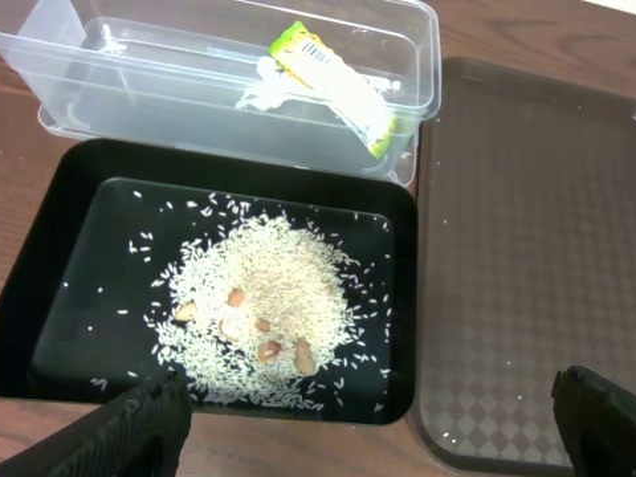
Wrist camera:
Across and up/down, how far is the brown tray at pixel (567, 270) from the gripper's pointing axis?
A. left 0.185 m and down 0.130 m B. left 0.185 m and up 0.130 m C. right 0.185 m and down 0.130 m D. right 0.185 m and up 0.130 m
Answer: C. right 0.185 m and down 0.130 m
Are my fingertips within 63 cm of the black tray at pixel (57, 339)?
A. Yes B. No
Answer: A. Yes
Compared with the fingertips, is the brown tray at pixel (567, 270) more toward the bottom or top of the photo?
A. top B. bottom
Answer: A. top
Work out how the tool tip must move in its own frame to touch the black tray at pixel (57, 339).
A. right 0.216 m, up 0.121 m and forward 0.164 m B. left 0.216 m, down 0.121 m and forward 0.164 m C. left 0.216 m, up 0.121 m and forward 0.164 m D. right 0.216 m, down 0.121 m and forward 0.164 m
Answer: B. left 0.216 m, down 0.121 m and forward 0.164 m
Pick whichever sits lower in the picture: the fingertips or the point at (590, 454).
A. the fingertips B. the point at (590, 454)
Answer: B. the point at (590, 454)
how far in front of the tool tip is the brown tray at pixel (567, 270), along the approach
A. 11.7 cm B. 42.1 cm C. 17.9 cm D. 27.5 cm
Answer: D. 27.5 cm
